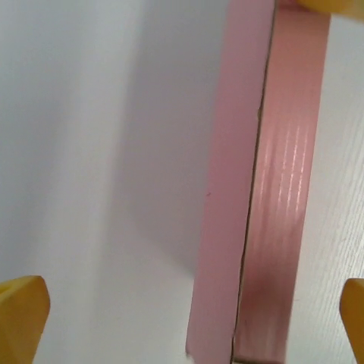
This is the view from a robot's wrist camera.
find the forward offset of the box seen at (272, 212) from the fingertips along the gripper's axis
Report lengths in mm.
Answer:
Roughly 16 millimeters.
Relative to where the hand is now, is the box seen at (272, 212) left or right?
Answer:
Right.
